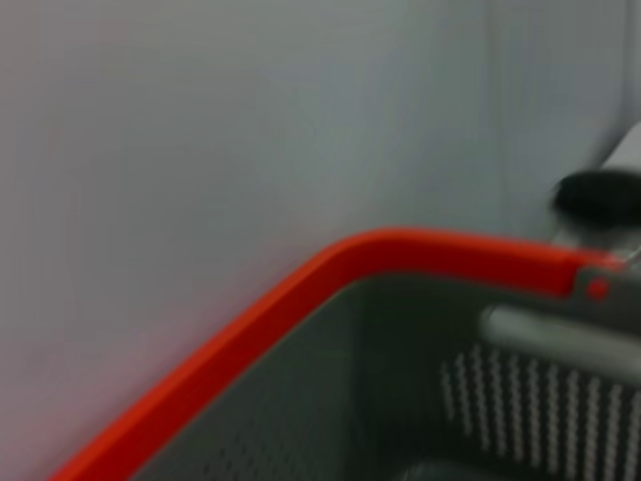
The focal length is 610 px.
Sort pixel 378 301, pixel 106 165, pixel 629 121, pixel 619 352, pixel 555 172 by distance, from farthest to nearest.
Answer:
pixel 629 121
pixel 555 172
pixel 378 301
pixel 619 352
pixel 106 165

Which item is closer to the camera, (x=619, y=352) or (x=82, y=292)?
(x=82, y=292)

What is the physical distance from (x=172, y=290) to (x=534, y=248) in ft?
0.60

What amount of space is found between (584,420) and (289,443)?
155 millimetres

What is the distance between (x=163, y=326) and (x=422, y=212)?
221 mm

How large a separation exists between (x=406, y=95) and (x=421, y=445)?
0.734 ft

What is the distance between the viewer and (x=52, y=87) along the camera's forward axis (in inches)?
8.64

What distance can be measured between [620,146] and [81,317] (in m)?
0.73

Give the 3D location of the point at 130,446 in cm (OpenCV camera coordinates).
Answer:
(-7.8, 8.6, 26.0)

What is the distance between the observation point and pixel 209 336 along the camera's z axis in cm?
30.8

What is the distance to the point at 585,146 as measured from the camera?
0.70 meters

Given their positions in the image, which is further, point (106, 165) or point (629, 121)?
point (629, 121)

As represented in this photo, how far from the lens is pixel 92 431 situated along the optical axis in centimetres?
26.8

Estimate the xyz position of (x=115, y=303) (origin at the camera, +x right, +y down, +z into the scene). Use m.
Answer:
(-0.085, 0.025, 0.262)

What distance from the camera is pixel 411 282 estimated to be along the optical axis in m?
0.34

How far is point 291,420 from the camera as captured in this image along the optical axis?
1.107 feet

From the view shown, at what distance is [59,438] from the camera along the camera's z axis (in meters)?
0.26

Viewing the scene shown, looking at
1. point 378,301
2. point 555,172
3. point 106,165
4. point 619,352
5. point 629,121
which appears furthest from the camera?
point 629,121

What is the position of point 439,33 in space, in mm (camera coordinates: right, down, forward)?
(82, -138, 402)

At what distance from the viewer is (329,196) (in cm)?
35.4

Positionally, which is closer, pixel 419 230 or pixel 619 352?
pixel 619 352

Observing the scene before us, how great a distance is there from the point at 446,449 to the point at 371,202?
16.2cm

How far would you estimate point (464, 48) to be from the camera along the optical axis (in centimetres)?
43.0
